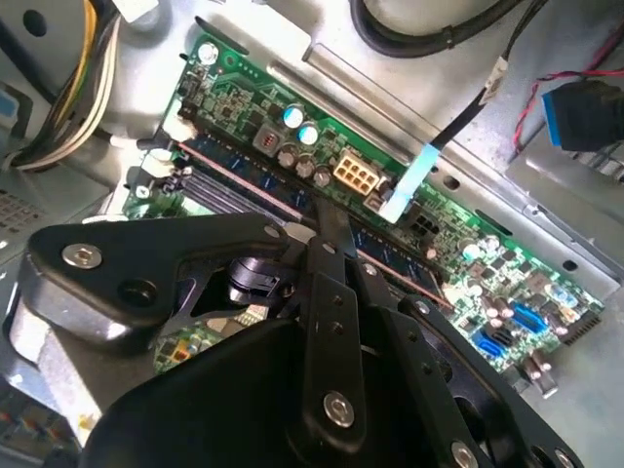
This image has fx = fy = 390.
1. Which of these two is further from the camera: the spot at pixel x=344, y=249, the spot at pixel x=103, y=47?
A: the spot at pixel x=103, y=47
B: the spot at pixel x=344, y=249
A
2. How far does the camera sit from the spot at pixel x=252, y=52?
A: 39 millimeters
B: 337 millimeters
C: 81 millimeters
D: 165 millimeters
D
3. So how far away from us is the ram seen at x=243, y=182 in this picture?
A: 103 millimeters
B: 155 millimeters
B
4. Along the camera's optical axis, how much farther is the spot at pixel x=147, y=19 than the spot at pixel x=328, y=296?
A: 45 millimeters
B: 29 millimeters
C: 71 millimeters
C
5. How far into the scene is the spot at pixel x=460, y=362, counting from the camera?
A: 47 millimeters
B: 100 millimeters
B
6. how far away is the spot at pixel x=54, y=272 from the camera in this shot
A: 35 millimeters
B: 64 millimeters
B
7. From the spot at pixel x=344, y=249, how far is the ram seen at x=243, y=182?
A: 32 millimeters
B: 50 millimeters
B
